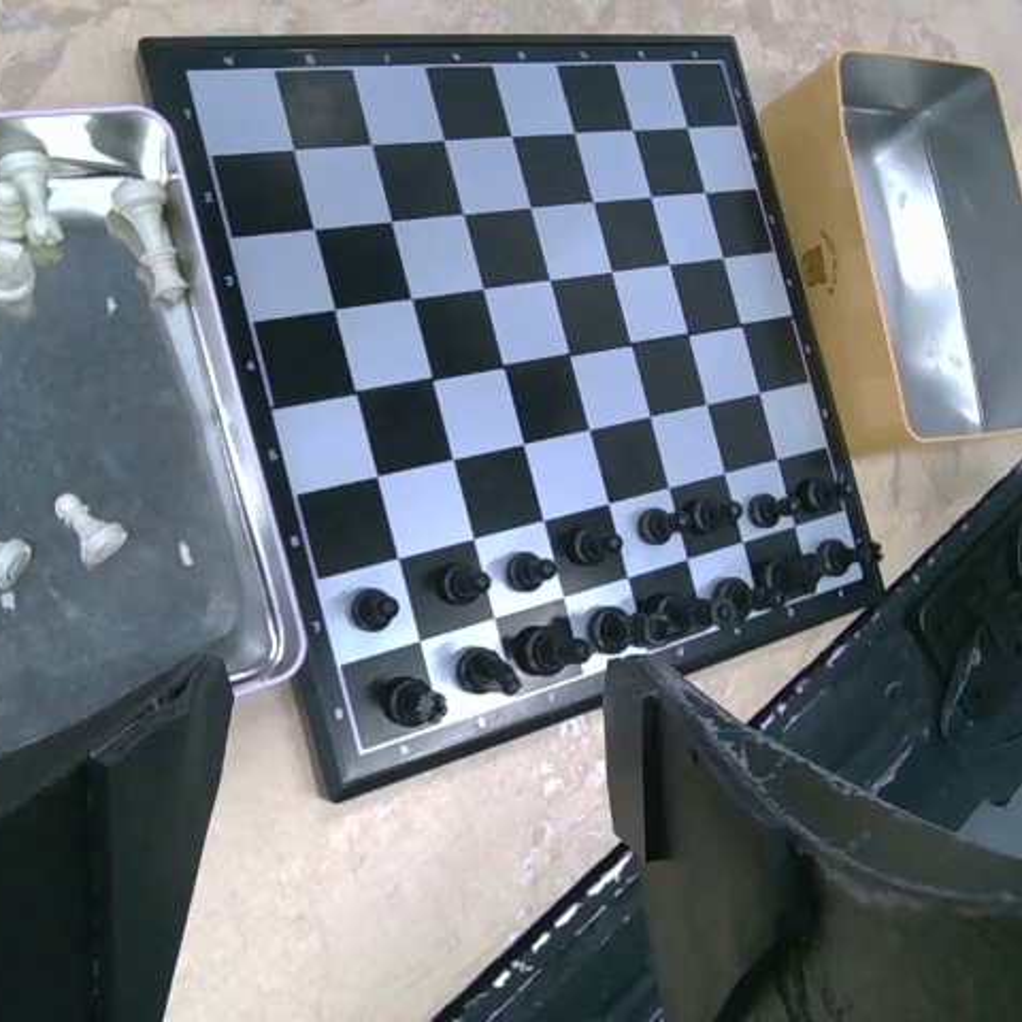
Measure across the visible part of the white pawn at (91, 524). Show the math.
Actual size ≈ 2.4 cm
Endpoints: (76, 496), (109, 556)
Size in the image = √((109 - 76)² + (556 - 496)²) = 68 px
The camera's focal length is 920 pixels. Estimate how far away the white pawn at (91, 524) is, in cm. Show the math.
Depth = focal length · actual size / size in the image = 920 · 2.4 / 68 = 32.5 cm
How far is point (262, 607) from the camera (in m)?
0.323
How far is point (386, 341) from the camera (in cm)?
35.0
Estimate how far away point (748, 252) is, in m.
0.429
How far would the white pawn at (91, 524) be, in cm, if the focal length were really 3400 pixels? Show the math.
Depth = focal length · actual size / size in the image = 3400 · 2.4 / 68 = 120.0 cm
